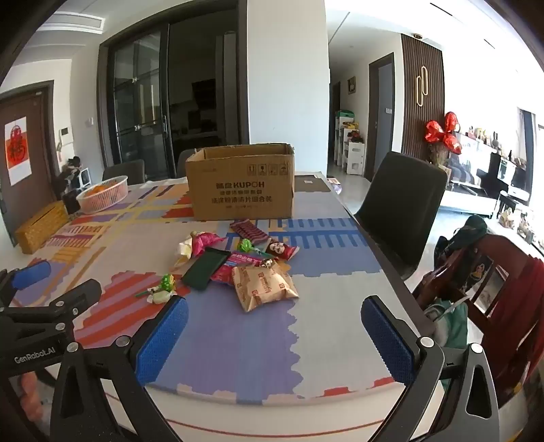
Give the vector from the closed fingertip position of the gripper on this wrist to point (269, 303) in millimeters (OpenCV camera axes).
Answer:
(-9, 57, 143)

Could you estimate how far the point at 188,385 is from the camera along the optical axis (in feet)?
0.540

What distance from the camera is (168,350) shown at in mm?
77

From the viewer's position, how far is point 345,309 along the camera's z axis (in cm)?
25.7

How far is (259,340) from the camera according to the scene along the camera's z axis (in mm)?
221

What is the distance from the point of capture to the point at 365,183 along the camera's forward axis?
316.9 cm

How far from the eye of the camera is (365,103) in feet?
9.482

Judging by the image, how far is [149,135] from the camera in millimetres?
1533

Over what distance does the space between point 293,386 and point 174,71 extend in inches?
94.25

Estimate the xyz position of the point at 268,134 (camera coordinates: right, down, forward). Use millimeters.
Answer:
(-53, -748, 1443)

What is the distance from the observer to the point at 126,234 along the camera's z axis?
0.437 meters

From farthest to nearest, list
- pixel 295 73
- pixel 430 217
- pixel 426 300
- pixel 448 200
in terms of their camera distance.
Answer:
pixel 448 200 > pixel 295 73 > pixel 430 217 > pixel 426 300

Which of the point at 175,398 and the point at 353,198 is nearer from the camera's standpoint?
the point at 175,398

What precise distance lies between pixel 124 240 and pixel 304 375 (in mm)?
478

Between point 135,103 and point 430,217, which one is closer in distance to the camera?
point 430,217

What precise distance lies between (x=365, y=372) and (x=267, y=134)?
1.560 m

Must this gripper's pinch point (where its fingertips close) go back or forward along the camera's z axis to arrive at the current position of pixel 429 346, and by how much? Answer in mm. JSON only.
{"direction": "back", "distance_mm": 74}

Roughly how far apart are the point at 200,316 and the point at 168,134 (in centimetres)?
181.2

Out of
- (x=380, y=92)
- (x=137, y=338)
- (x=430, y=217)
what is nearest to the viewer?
(x=137, y=338)

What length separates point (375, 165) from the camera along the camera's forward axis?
3303 mm

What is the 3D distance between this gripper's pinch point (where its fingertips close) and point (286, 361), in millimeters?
121

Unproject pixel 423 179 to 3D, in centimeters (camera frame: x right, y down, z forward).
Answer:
(53.2, -19.6, 59.7)

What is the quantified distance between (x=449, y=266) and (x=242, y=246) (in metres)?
0.461

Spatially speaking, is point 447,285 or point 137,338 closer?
point 137,338

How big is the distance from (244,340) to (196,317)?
76 mm

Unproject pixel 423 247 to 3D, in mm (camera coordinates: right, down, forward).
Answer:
(510, 44, 590)

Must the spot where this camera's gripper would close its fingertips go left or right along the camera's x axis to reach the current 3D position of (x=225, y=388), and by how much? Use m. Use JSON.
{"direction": "left", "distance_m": 0.051}
